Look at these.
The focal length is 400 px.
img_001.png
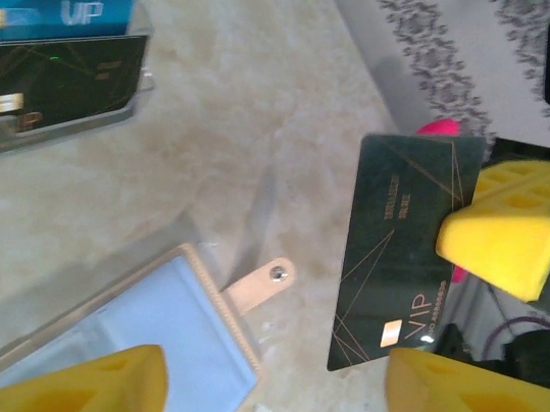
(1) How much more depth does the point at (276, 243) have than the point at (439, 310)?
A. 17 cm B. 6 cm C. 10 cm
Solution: A
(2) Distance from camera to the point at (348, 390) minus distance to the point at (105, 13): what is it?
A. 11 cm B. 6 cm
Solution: A
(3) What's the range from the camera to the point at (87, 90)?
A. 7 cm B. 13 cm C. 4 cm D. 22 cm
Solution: D
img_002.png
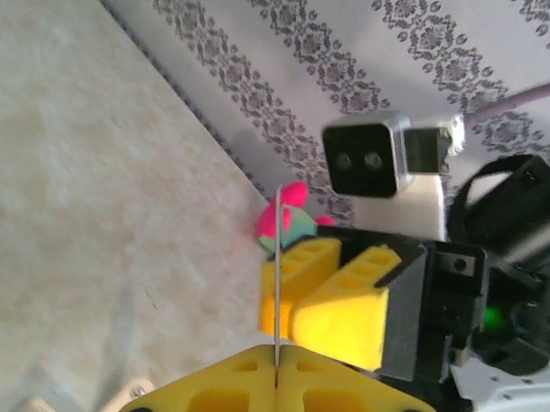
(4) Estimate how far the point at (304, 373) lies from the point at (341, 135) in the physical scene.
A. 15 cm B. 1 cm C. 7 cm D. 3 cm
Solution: A
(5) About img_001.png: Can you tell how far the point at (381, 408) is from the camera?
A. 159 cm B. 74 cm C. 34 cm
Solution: C
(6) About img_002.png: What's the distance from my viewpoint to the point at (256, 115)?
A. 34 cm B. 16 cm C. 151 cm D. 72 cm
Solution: D
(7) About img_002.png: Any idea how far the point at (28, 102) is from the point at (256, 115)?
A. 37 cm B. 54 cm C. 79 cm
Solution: A
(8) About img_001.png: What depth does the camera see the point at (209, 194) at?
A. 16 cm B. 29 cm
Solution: B
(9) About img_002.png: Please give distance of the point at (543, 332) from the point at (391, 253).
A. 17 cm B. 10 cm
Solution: A
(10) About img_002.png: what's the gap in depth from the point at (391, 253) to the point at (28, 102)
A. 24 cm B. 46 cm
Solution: A
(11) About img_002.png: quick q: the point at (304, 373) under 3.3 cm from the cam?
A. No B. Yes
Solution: A
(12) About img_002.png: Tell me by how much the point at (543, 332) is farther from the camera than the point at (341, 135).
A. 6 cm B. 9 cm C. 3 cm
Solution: A
